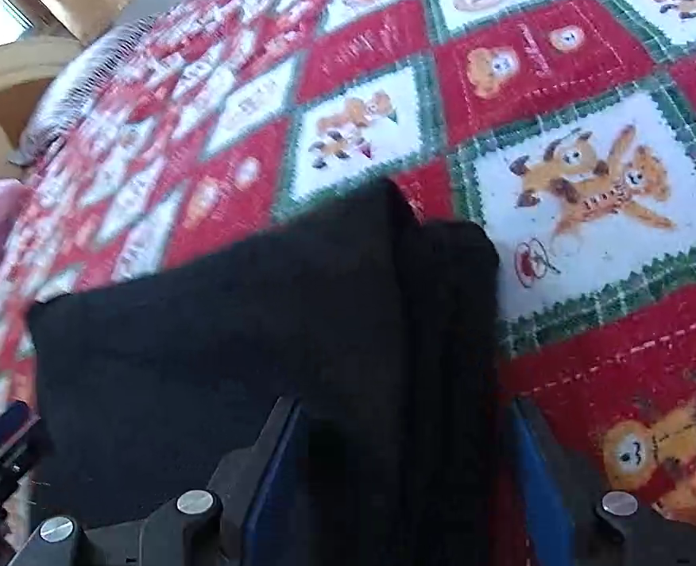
Q1. What's the camera's distance to the surface at x=497, y=319 (inches)?
A1. Approx. 5.5 in

Q2. What's the camera's distance to the surface at x=583, y=451 (inches)?
A2. Approx. 4.0 in

Q3. What's the camera's distance to the surface at x=142, y=223 (inches)?
A3. Approx. 14.6 in

Q4. What's the camera's distance to the surface at x=563, y=2 (inches)?
A4. Approx. 8.2 in

Q5. What's the camera's distance to the surface at x=569, y=285 (inches)?
A5. Approx. 5.0 in

Q6. What's the camera's distance to the surface at x=432, y=28 (inches)?
A6. Approx. 10.5 in

Q7. Give me the direct distance from the surface at x=432, y=28 to the surface at x=583, y=451. Report lengths in inches.
A7. Approx. 10.1 in

